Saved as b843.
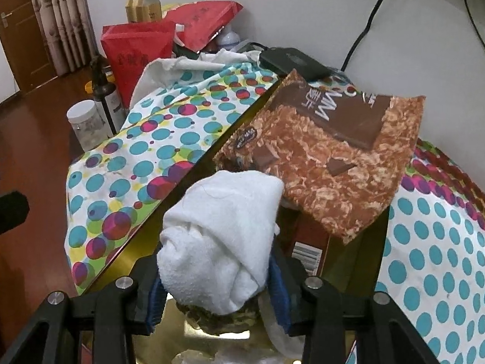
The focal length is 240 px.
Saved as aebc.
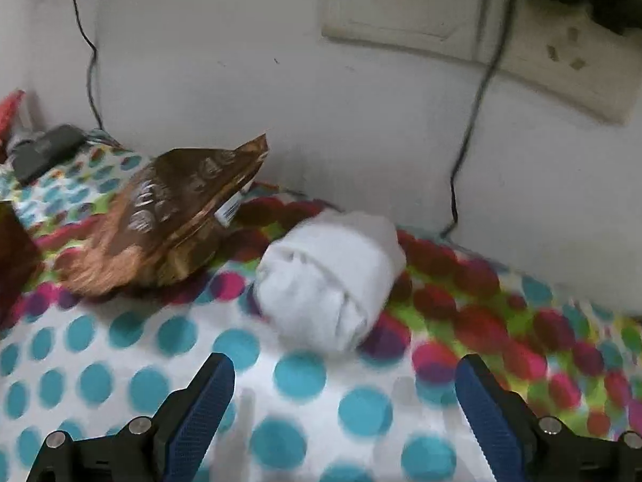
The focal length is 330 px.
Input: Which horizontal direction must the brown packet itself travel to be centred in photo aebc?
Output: right
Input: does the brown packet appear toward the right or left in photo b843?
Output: right
